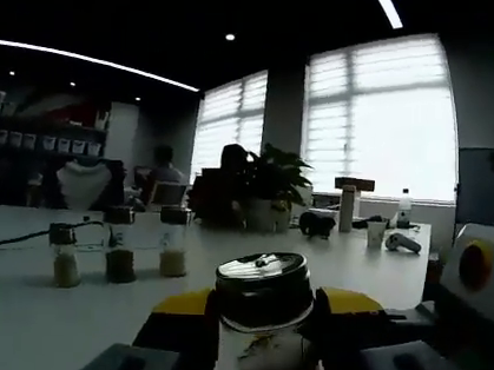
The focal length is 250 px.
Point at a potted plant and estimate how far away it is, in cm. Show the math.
Pixel: (276, 177)
Edges: (246, 187), (298, 189)
Size in the image = sqrt((298 - 246)^2 + (189 - 187)^2) = 52 px
Real size ≈ 21.8 cm
Depth = focal length * real size / size in the image = 250 * 21.8 / 52 = 104.8 cm
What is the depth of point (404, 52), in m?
2.10
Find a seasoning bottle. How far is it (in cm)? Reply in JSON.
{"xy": [118, 218], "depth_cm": 32.0}
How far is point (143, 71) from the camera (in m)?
3.17
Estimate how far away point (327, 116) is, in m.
2.71
